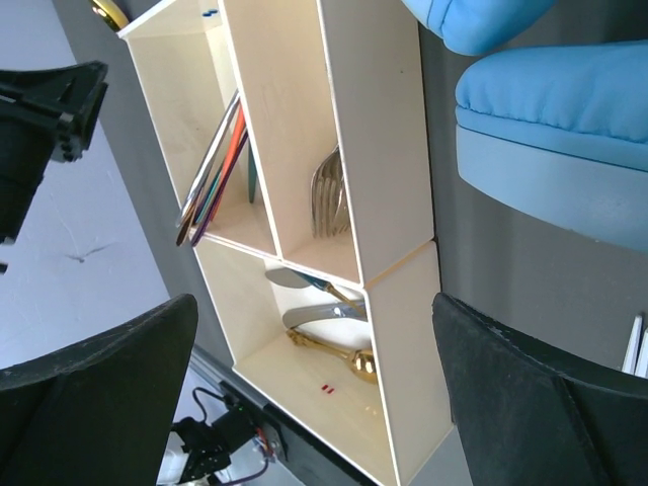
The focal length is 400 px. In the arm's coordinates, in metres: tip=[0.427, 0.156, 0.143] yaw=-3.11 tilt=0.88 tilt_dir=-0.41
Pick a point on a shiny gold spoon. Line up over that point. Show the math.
Shiny gold spoon: pixel (360, 361)
Going straight down, the gripper lands at: (480, 204)
Error right in the image ≈ -0.068 m
Error up in the image ≈ -0.173 m
Image right, in the arm's axes = (cos(yaw), sin(yaw)) = (cos(-3.11), sin(-3.11)) = (-1.000, -0.032)
Image up, in the arm's axes = (-sin(yaw), cos(yaw)) = (0.032, -1.000)
Move = error right × image right + error up × image up = -0.068 × (-1.000, -0.032) + (-0.173) × (0.032, -1.000) = (0.062, 0.175) m
New position = tip + move = (0.427, 0.156) + (0.062, 0.175) = (0.489, 0.331) m
Distance to move = √(0.062² + 0.175²) = 0.186 m
Already lined up (within 0.02 m)? 0.186 ≥ 0.02, so no
